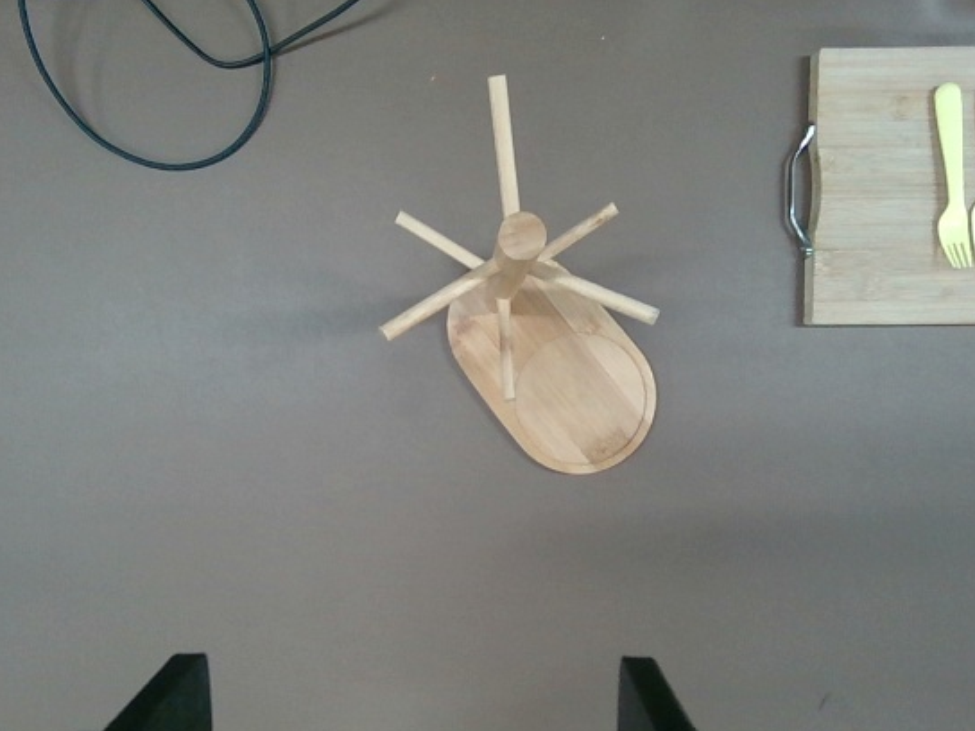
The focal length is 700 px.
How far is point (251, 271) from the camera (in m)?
0.634
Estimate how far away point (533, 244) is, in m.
0.353
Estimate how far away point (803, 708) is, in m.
0.663
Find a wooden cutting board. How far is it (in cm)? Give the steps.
Pixel: (879, 269)
Edges: (914, 49), (914, 323)
Span in the image = 323 − 49 = 274 px
Actual span ≈ 23.6 cm
Depth = focal length × actual span / span in the image = 700 × 23.6 / 274 = 60.3 cm
